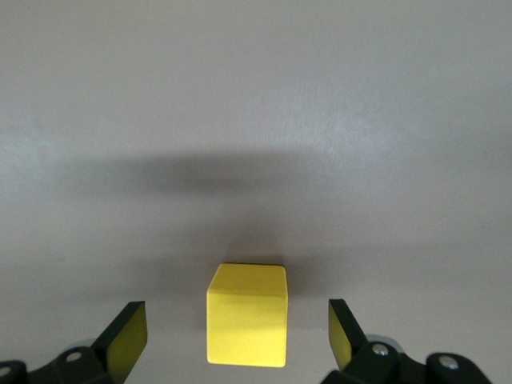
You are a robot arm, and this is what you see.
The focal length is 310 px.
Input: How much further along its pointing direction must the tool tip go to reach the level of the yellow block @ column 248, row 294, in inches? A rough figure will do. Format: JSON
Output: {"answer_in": 1}
